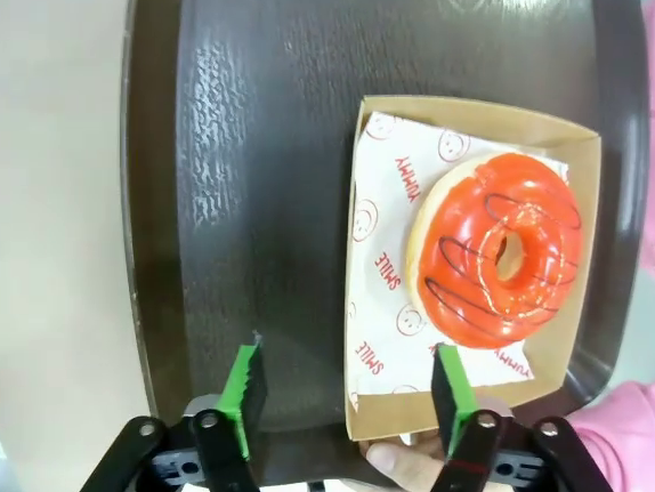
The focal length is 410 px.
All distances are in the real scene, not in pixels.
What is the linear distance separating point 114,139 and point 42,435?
0.37 metres

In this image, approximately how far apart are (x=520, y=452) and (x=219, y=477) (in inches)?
2.86

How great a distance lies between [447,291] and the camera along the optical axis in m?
0.17

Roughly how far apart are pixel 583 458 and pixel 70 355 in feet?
1.50

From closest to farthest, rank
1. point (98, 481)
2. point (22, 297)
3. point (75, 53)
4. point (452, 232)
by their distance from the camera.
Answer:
point (98, 481), point (452, 232), point (75, 53), point (22, 297)

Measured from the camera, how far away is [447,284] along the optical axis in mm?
170

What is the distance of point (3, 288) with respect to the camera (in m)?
0.35

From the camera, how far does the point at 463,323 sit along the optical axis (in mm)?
175

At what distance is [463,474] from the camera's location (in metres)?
0.08

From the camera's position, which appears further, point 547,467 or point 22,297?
point 22,297

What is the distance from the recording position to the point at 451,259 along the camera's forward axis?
16.7 centimetres

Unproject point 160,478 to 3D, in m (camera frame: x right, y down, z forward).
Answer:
(-0.044, 0.060, 0.089)

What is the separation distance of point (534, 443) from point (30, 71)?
1.534 feet

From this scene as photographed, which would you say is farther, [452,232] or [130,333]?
[130,333]

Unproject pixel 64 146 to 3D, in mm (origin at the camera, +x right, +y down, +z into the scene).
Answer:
(-253, -95, 333)

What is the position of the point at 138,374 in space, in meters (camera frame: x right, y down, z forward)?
(-0.202, 0.137, 0.395)

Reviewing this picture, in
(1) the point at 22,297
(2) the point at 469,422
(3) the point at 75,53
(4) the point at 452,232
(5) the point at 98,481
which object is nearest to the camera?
(5) the point at 98,481

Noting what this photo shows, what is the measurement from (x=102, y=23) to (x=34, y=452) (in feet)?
1.68

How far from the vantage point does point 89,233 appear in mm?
356

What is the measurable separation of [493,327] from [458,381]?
7.2cm

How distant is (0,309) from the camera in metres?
0.35

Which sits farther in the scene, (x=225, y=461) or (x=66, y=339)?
(x=66, y=339)

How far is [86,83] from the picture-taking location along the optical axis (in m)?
0.32
